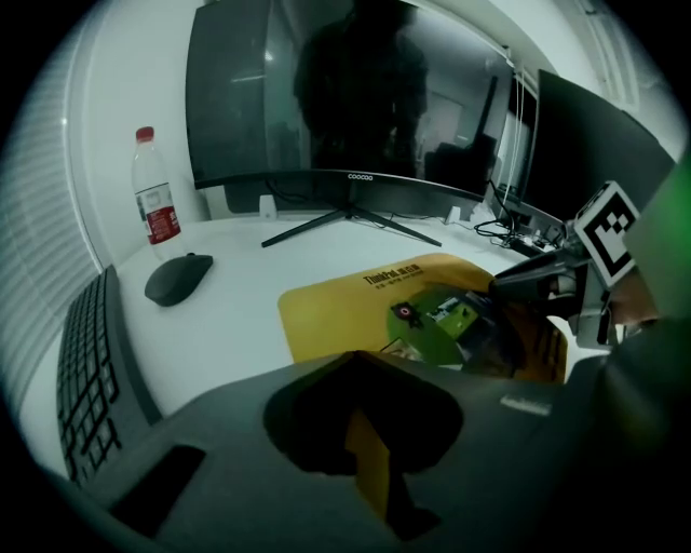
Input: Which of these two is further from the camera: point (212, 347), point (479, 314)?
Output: Point (479, 314)
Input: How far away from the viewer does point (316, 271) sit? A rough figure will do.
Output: 20 centimetres
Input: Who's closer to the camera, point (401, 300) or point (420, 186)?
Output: Point (401, 300)
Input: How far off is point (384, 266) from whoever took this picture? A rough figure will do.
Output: 22 centimetres
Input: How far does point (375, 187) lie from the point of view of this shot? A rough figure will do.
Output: 37 centimetres
